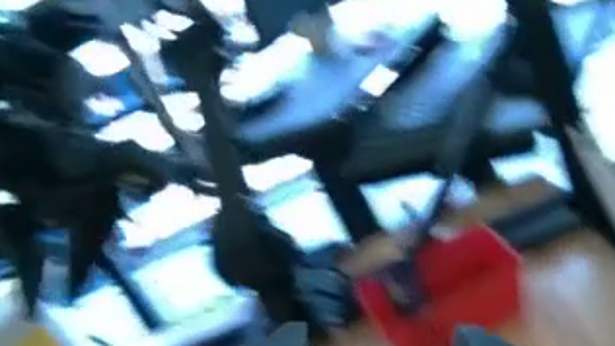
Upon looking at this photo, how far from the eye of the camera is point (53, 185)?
437 millimetres

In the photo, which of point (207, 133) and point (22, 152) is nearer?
point (22, 152)

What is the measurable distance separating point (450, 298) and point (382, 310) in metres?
0.074

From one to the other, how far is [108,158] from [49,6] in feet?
0.516

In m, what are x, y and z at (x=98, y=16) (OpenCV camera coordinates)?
(-0.175, -0.130, 0.548)

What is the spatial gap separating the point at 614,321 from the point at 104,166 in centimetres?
43.8

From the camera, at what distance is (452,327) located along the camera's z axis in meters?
0.586

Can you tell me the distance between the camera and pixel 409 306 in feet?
1.919

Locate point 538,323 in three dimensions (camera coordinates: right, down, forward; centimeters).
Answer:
(21.5, 14.1, 57.1)

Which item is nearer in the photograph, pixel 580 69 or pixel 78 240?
pixel 78 240

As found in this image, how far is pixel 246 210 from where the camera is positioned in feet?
2.256

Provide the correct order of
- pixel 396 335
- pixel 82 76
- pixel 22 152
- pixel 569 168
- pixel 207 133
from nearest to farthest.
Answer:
pixel 22 152 < pixel 82 76 < pixel 396 335 < pixel 569 168 < pixel 207 133

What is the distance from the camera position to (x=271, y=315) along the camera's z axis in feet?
2.385

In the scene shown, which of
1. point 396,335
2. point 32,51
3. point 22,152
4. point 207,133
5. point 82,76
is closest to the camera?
point 22,152

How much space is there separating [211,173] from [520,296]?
1.169ft

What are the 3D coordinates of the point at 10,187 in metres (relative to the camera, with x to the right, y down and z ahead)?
(-0.206, 0.011, 0.440)

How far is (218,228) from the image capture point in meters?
0.683

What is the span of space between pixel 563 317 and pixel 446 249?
142mm

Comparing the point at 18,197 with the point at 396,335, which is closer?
the point at 18,197

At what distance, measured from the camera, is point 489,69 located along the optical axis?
2.084ft

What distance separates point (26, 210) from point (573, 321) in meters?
0.465

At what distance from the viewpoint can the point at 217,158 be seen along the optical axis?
2.352ft

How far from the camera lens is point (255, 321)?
0.780 m
